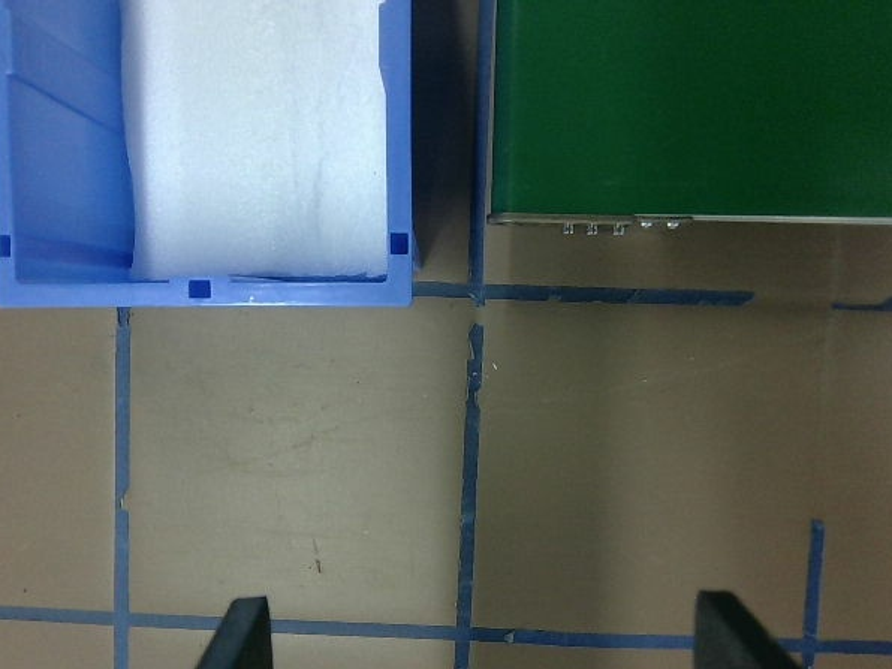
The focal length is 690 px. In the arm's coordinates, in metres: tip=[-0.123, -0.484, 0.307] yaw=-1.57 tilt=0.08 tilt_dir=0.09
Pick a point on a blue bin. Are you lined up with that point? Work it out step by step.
Blue bin: at (62, 193)
Where the gripper would land: (449, 431)
Gap right in the image ≈ -0.205 m
Gap up in the image ≈ 0.144 m
Image right, in the arm's axes = (cos(yaw), sin(yaw)) = (cos(-1.57), sin(-1.57)) = (0.001, -1.000)
Image up, in the arm's axes = (-sin(yaw), cos(yaw)) = (1.000, 0.001)
Move = gap right · image right + gap up · image up = -0.205 · (0.001, -1.000) + 0.144 · (1.000, 0.001) = (0.144, 0.205) m
Target = tip + move = (-0.123, -0.484) + (0.144, 0.205) = (0.021, -0.279) m
Distance to move = √(0.144² + 0.205²) = 0.251 m
Lined up (within 0.02 m)? 0.251 ≥ 0.02, so no
